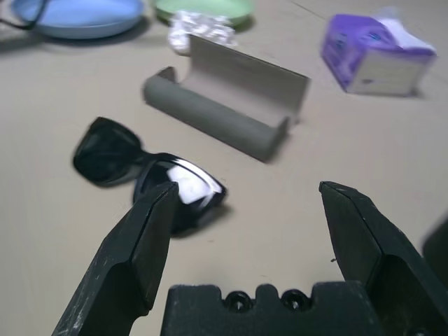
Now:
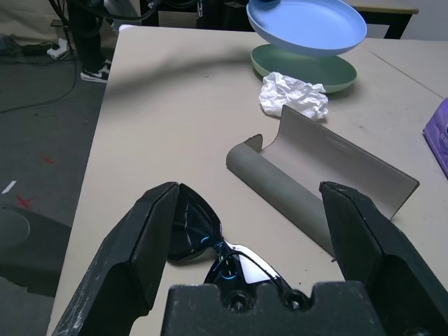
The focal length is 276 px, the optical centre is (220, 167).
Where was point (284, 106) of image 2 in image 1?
[191, 35]
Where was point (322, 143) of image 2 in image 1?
[229, 65]
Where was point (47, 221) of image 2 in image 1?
out of view
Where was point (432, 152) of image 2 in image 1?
[329, 68]
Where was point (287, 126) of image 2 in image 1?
[198, 56]
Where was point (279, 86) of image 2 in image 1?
[185, 23]
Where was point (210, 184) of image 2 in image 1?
[130, 118]
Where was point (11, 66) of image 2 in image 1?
out of view
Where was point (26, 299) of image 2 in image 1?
out of view
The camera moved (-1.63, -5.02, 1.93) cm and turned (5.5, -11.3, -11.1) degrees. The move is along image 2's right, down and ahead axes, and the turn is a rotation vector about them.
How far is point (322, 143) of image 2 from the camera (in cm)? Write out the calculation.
Match in image 1: (229, 65)
Lens distortion: small
Without the rotation = (229, 65) rotated by (-5.5, 11.3, 11.1) degrees = (300, 100)
Parallax in y = 100 - 143 = -43 px
Pixels from centre = 100 - 167 = -67 px
Depth = (focal length × move down - pixels from centre × move ahead) / parallax = (276 × (-5.02) - (-67) × 1.93) / (-43) = (-1385.52 - (-129.31)) / (-43) = -1256.21 / (-43) = 29.2 cm
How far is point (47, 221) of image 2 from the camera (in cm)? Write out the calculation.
Match in image 1: out of view, so can't triangulate
Estimated depth ≈ 39.7 cm
